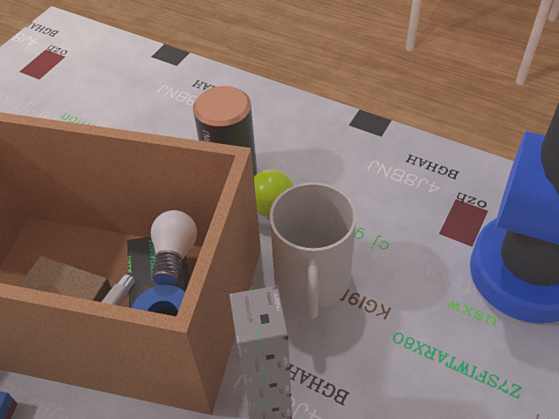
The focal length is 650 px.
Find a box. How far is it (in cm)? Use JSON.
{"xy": [263, 352], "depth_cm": 48.2}
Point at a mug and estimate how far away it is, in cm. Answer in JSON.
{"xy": [313, 227], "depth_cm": 72.2}
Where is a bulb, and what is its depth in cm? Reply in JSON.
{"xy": [171, 244], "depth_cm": 62.8}
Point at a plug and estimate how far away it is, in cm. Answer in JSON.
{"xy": [120, 291], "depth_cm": 64.1}
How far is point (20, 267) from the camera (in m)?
0.743
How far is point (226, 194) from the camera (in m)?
0.582
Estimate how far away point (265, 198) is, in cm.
73.9
